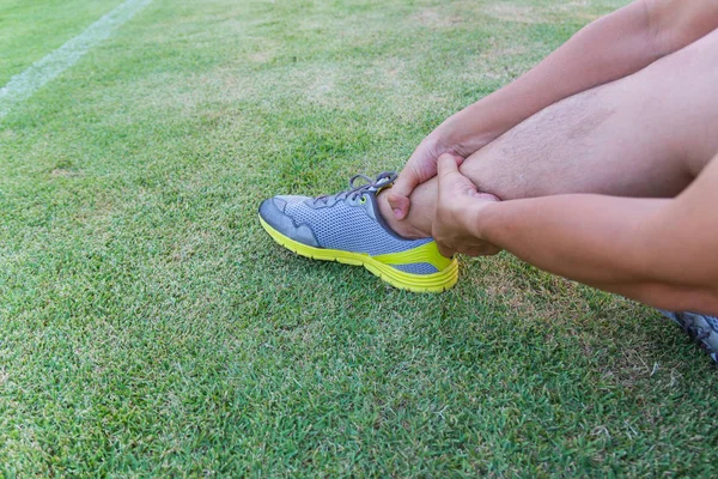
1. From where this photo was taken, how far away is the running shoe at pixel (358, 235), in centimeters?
84.0
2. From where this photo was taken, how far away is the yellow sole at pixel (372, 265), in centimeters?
84.2
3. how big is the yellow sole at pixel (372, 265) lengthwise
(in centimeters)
25.9
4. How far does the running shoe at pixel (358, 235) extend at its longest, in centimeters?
27.6
